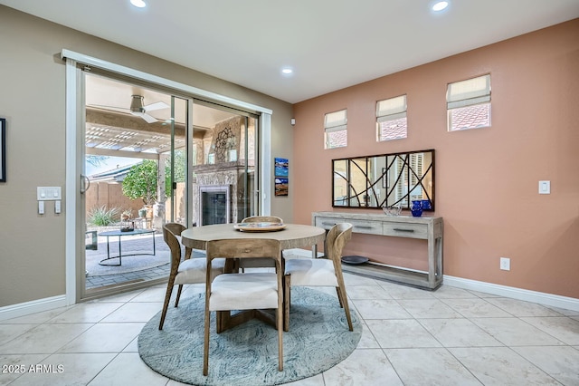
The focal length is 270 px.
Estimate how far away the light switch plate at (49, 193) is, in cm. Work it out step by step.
Edges: (37, 193), (61, 193)
Real span ≈ 22.9 cm
Apparent span = 61 − 37 = 24 px
Depth = focal length × real span ÷ apparent span = 270 × 22.9 ÷ 24 = 257.6 cm
